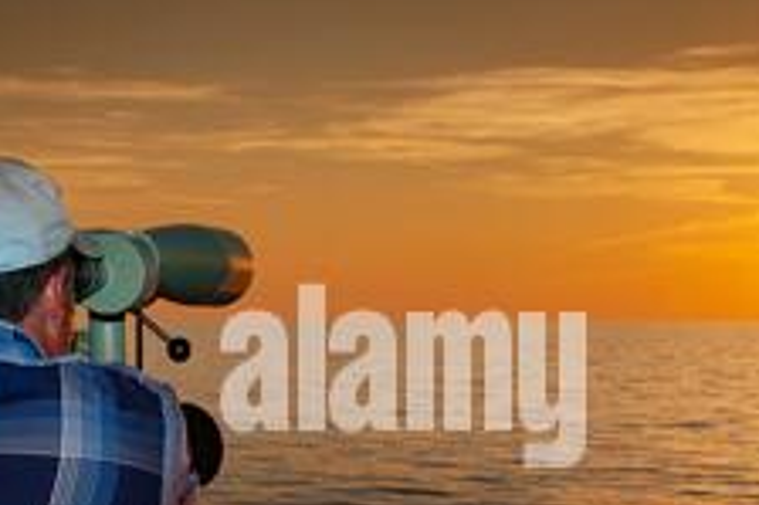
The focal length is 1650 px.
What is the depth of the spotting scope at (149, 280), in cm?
285.2
